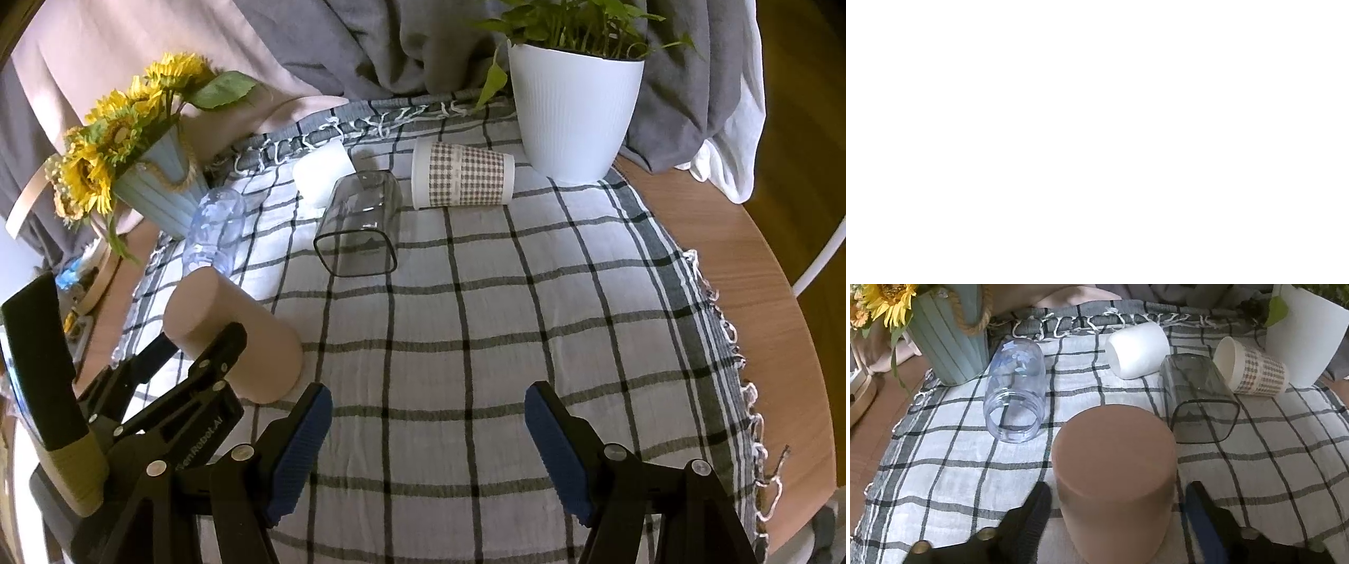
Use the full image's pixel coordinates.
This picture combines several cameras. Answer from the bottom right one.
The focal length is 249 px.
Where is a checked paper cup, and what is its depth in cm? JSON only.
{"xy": [1251, 368], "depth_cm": 25.8}
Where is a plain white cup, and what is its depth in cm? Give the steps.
Position in the image: (1138, 350)
Endpoints: (1130, 326), (1145, 375)
Apparent size = sqrt((1145 - 1130)**2 + (375 - 326)**2) = 51 px
Actual size ~ 6.4 cm
Distance = focal length * actual size / apparent size = 249 * 6.4 / 51 = 31.2 cm
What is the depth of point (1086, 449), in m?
0.109
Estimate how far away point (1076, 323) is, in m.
0.415
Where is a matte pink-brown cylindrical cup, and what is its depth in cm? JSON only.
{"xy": [1115, 487], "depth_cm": 9.5}
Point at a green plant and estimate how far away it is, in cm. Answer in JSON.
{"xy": [1306, 338], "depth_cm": 26.4}
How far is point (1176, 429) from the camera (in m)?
0.255
